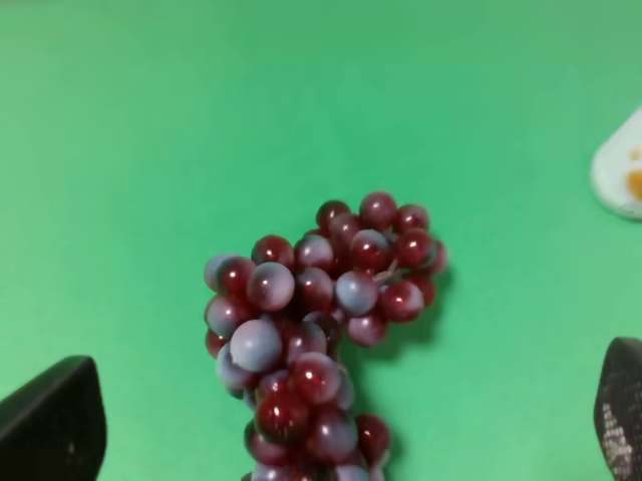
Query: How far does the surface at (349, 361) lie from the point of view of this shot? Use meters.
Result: 0.271 m
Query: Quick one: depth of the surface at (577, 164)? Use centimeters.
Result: 32.7 cm
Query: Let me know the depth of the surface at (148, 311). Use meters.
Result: 0.280 m
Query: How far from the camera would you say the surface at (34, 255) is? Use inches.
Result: 11.4 in
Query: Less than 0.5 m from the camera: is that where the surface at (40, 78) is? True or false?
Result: true
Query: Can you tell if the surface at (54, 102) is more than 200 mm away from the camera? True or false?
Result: true
